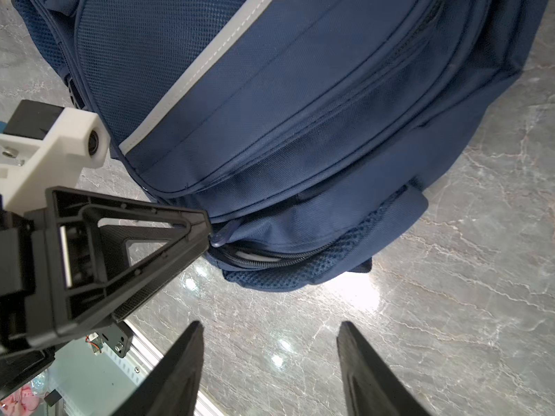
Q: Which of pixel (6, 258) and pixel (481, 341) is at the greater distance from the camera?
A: pixel (481, 341)
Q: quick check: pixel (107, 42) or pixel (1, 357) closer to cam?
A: pixel (1, 357)
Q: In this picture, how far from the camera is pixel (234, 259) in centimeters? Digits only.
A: 16.7
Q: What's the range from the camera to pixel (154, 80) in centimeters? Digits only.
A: 15.4
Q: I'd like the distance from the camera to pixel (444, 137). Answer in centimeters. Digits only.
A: 12.3
